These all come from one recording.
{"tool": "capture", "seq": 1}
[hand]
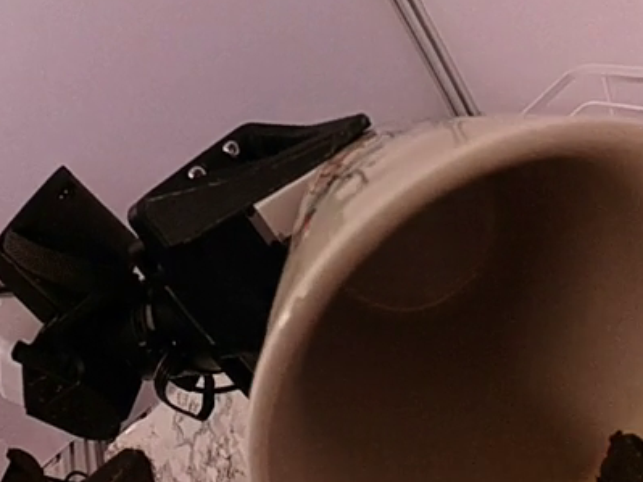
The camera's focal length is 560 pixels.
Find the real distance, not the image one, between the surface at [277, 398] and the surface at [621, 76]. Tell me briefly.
602 mm
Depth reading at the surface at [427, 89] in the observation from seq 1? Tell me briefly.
823 mm or so.
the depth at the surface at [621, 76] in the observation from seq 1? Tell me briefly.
Maybe 529 mm.
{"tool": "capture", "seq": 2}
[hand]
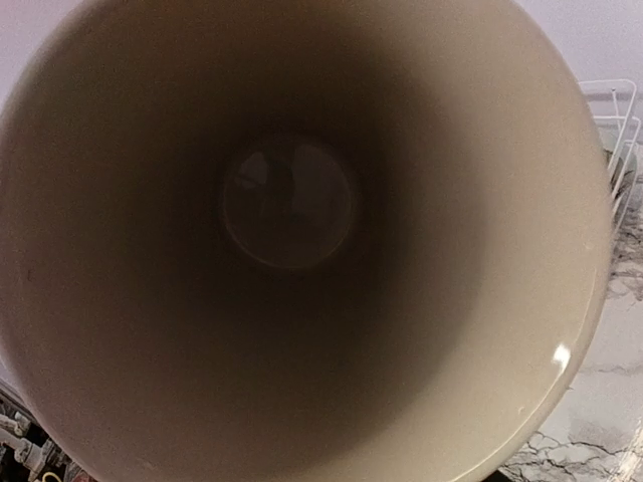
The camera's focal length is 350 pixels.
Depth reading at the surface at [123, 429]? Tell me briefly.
54 mm, roughly.
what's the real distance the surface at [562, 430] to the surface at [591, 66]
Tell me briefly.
Looks like 403 mm.
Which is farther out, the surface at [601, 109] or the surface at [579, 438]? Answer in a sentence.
The surface at [601, 109] sits farther back.
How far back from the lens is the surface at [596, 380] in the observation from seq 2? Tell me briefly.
Maybe 192 mm.
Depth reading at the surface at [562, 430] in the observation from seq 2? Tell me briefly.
Close to 186 mm.
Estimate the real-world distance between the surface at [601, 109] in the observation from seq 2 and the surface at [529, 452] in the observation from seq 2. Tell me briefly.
Around 416 mm.
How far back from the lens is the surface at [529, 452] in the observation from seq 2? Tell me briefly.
Maybe 193 mm.
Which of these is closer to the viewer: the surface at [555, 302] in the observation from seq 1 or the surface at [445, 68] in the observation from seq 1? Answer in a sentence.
The surface at [555, 302] in the observation from seq 1 is the nearer one.
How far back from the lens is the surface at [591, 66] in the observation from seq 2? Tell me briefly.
About 294 mm from the camera.
